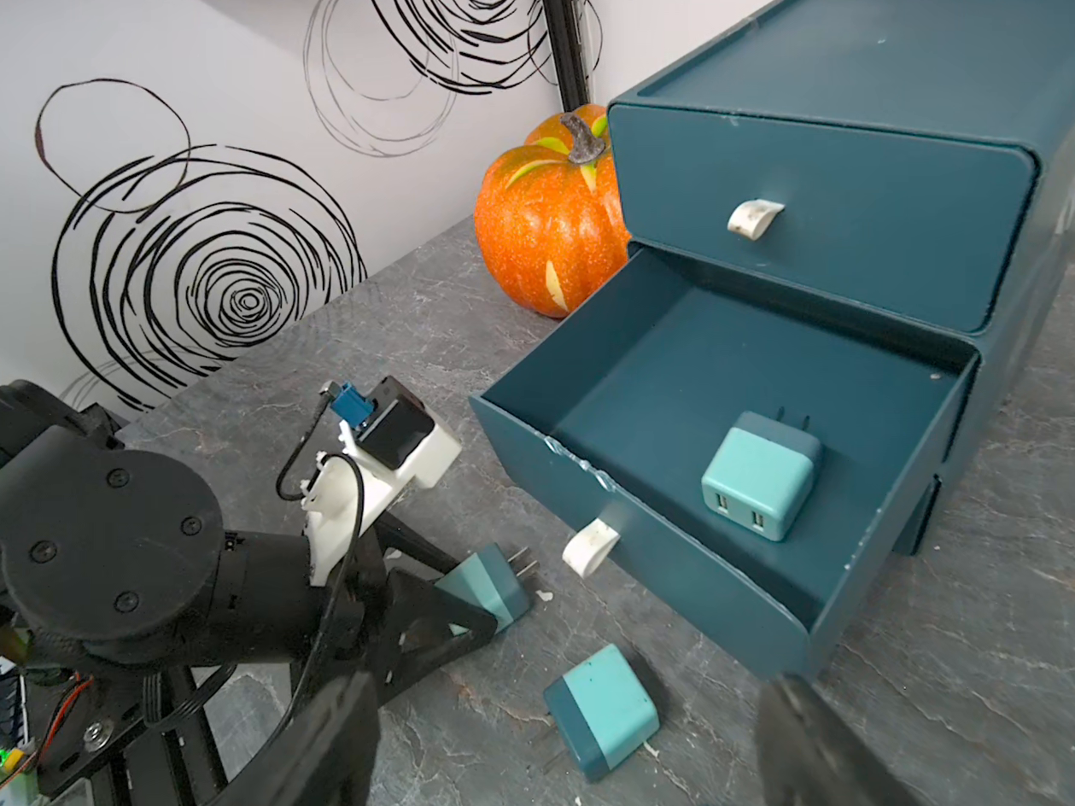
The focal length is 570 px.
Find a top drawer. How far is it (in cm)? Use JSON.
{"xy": [892, 231], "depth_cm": 22.6}
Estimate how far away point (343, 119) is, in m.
0.695
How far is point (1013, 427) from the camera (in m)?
0.371
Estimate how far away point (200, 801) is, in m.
0.314
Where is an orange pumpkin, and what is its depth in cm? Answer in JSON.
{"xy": [551, 231], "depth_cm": 47.3}
